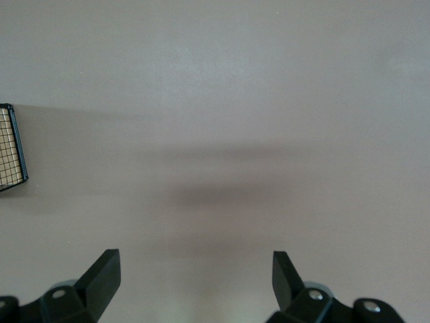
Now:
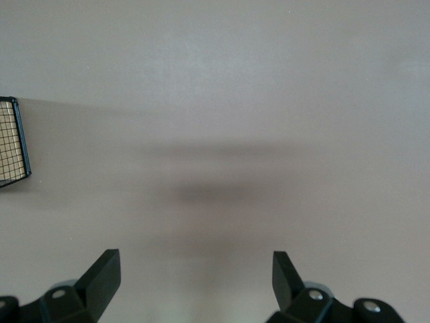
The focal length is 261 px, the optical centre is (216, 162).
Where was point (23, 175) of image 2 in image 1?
[20, 180]
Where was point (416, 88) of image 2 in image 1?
[405, 84]
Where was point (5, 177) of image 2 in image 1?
[2, 182]
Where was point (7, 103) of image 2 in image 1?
[3, 110]
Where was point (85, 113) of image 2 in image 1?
[80, 117]
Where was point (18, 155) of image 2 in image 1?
[15, 160]
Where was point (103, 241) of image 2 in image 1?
[101, 243]
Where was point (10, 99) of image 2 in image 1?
[6, 106]
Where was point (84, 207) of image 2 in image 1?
[82, 210]
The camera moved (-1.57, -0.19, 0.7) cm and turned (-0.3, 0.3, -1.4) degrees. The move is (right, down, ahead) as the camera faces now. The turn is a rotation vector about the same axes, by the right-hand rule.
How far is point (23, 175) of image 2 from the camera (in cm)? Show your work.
Same point in image 1: (20, 180)
Lens distortion: small
Without the rotation = (20, 180) rotated by (0.3, -0.3, 1.4) degrees = (18, 174)
Shift in x = 18 - 23 = -5 px, too small to triangulate
Depth by eye ≈ 51.9 cm
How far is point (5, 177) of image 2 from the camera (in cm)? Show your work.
Same point in image 1: (2, 182)
Lens distortion: small
Without the rotation = (2, 182) rotated by (0.3, -0.3, 1.4) degrees = (-1, 175)
Shift in x = -1 - 5 = -6 px, too small to triangulate
Depth by eye ≈ 48.9 cm
